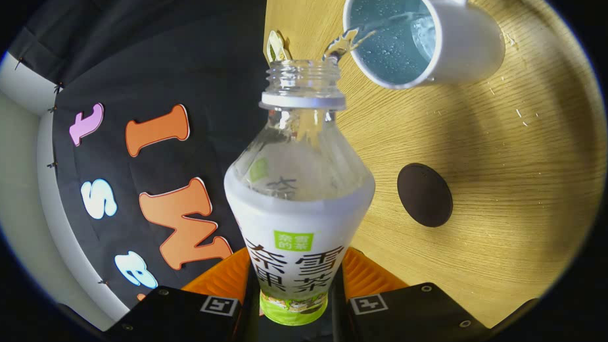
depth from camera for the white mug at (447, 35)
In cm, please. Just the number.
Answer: 7
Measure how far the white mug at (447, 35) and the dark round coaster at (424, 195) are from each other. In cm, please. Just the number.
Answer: 27
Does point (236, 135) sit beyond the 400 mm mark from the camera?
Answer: Yes.
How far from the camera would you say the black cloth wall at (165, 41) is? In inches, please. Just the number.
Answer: 28
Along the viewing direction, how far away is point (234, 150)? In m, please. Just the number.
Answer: 0.72
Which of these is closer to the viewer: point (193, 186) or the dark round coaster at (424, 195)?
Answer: dark round coaster at (424, 195)
